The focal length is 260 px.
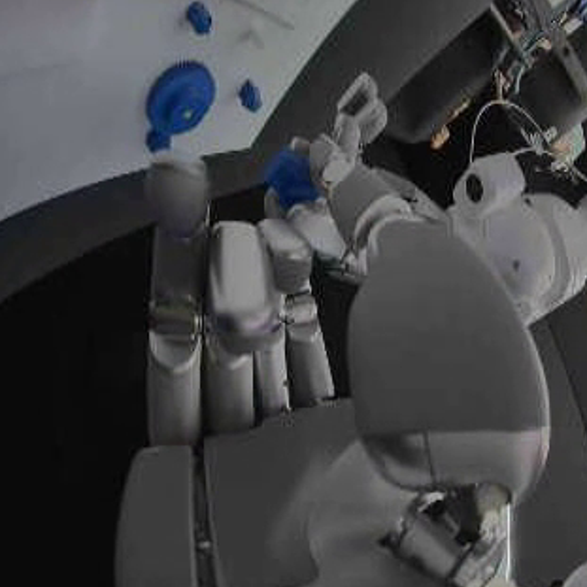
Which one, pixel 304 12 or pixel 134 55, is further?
pixel 304 12

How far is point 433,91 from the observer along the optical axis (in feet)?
3.265

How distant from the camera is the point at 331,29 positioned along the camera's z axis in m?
0.212

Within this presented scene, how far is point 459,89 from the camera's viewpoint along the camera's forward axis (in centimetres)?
90.0

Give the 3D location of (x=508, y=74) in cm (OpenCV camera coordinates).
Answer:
(104.9, -86.0, 76.5)

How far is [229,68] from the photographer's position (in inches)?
7.51

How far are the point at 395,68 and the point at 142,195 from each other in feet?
1.614

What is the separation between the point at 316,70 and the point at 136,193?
255 mm

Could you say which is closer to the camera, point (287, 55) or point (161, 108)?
point (161, 108)

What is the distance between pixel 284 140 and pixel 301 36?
211 mm

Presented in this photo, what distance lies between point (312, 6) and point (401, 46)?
0.276 metres

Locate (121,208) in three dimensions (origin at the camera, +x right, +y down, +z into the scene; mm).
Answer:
(-205, -73, 261)

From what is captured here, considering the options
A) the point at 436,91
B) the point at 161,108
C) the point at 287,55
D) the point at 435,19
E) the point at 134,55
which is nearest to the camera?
the point at 134,55

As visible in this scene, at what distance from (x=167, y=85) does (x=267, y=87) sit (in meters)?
0.132

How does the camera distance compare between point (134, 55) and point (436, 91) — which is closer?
point (134, 55)

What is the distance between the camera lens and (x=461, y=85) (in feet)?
2.895

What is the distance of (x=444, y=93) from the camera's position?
957 mm

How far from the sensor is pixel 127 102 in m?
0.150

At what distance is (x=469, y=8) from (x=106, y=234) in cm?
69.9

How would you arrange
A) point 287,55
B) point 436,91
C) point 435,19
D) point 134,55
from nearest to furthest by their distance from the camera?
point 134,55 < point 287,55 < point 435,19 < point 436,91

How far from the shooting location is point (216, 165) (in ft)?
1.092

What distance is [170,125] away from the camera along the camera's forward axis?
0.590 ft

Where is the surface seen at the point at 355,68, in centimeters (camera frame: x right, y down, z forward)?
(9.2, -28.5, 33.1)
